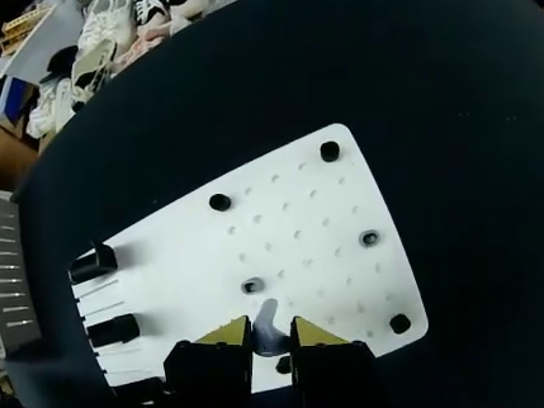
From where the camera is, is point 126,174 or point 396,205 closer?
point 396,205

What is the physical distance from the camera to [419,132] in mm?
168

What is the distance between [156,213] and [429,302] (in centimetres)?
21.3

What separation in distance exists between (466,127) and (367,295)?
0.147 meters

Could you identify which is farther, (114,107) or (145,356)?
(114,107)

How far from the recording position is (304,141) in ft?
0.584

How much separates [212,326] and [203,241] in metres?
0.063

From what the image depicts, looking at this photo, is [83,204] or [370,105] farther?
[83,204]

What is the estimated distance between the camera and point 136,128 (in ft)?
0.745

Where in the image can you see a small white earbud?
(266, 322)

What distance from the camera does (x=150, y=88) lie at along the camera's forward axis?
0.231m

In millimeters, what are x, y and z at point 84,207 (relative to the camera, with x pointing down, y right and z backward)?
(1, -199, -233)

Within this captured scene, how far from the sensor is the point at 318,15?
19.9 cm

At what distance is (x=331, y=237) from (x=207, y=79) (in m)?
0.170

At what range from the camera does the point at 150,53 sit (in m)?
0.242

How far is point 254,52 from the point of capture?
20.7 cm

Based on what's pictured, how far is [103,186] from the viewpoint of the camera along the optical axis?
0.750ft

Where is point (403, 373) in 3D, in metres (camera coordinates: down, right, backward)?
(0.121, 0.096, -0.147)
